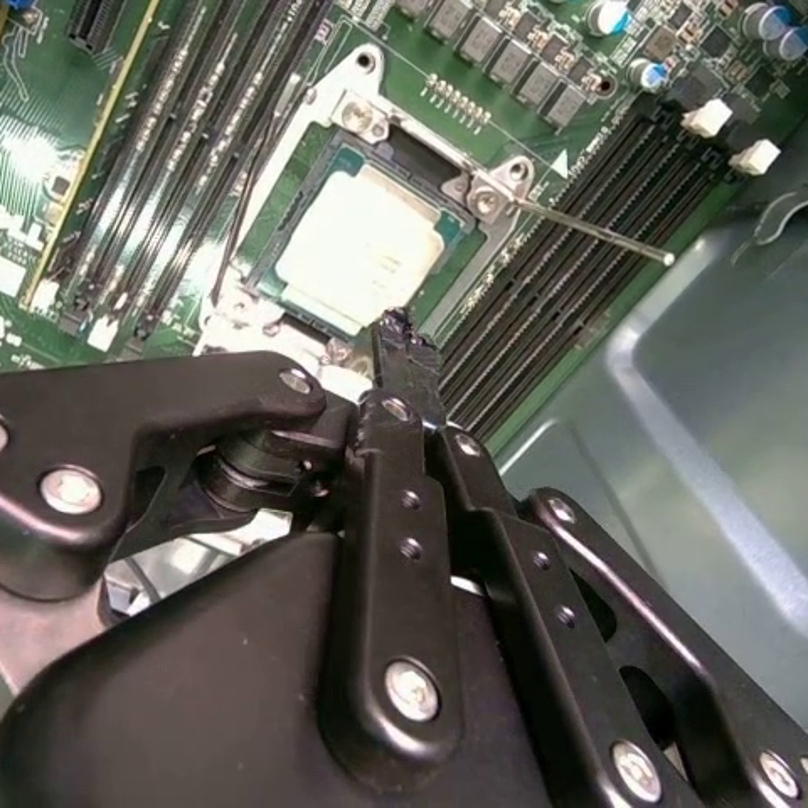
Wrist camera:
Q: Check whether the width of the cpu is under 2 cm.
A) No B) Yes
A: A)
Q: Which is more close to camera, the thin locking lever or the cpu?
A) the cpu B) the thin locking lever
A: B)
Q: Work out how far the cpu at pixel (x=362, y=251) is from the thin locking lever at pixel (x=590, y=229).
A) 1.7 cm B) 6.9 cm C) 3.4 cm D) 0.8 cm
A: B)
